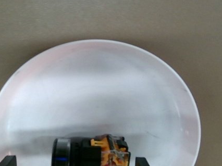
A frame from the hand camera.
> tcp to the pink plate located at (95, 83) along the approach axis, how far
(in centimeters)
Roughly 2.3 centimeters.
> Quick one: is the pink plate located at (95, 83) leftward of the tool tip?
No.
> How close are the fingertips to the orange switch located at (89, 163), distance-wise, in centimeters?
Roughly 1.1 centimeters.
